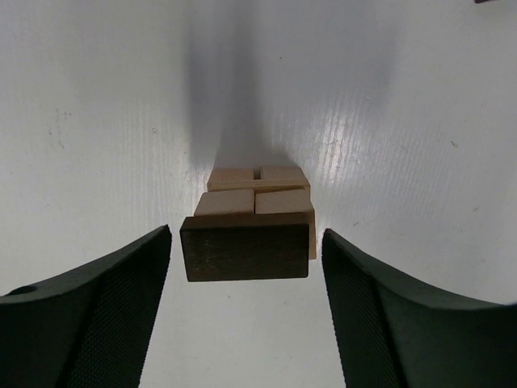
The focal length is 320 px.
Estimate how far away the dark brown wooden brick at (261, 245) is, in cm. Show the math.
True size ~ 6.0 cm
Opposite edges: (182, 249), (308, 244)
Size in pixels = sqrt((308 - 182)**2 + (249 - 244)**2) = 126 px
Depth = focal length * true size / size in pixels = 320 * 6.0 / 126 = 15.2 cm
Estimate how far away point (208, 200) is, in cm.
17.3
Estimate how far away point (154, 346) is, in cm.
29.0
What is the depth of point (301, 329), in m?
0.285
